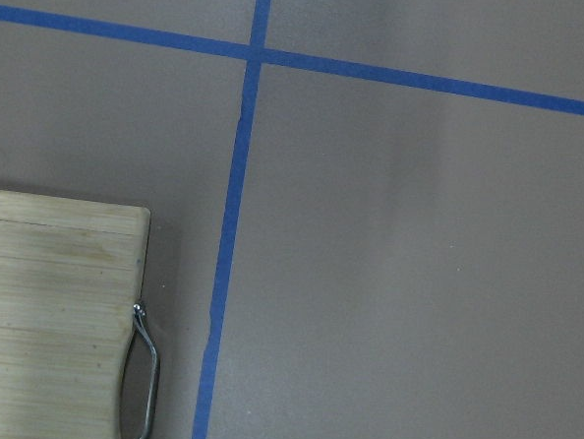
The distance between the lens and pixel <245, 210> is 320 millimetres.
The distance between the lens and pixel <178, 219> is 316 millimetres.
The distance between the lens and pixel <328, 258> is 325 millimetres.
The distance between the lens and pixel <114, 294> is 297 millimetres.
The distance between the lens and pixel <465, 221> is 332 millimetres.
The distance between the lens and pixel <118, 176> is 313 millimetres.
